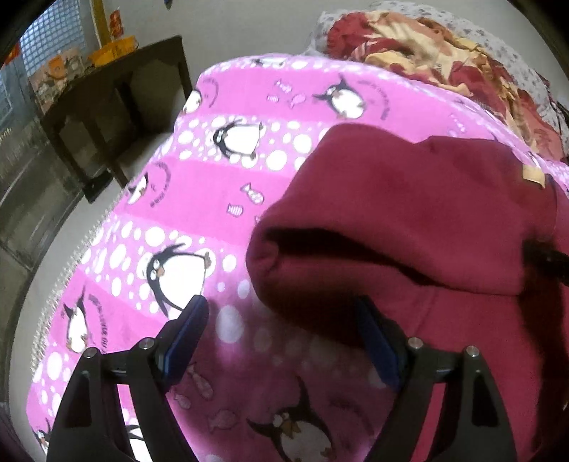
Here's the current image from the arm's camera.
**Question:** What's the z-distance of point [339, 55] from the camera (mm)?
**Answer:** 499

**Question:** is point [233, 64] nearer to camera compared to point [332, 117]
**Answer:** no

**Question:** is point [115, 327] nearer to camera compared to point [222, 82]
**Answer:** yes

**Question:** what is distance of point [175, 145] to the camera
Give it in mm.
**Answer:** 202

**Question:** Does the gap between the lens and point [170, 212] exceed 300 mm?
**Answer:** no

